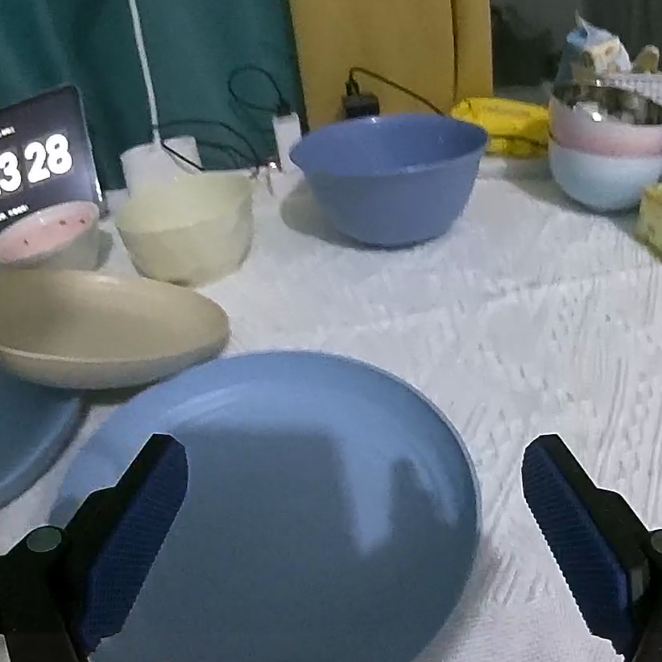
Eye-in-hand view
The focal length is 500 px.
Pretend the robot grabs the tablet clock seen at <6, 175> and brings it to the large blue bowl seen at <388, 175>. Does the gripper carry it left or right in the frame?
A) left
B) right
B
Should the beige shallow dish seen at <86, 324> go left or right if it is to be horizontally centred in this photo?
A) right
B) left
A
Say whether the beige shallow dish seen at <86, 324> appears up or down from the large blue bowl seen at <388, 175> in the image.
A) down
B) up
A
Is the width of the large blue bowl seen at <388, 175> under 9 inches?
A) Yes
B) No
A
Across the image, toward the large blue bowl seen at <388, 175>, which way does the cream bowl seen at <187, 228> need to go? Left or right?
A) right
B) left
A
Does moving the tablet clock seen at <6, 175> to where the beige shallow dish seen at <86, 324> is mean moving it farther from the camera or closer to the camera?
A) farther
B) closer
B
in the picture, is the beige shallow dish seen at <86, 324> down or up relative to the tablet clock seen at <6, 175>?
A) down
B) up
A
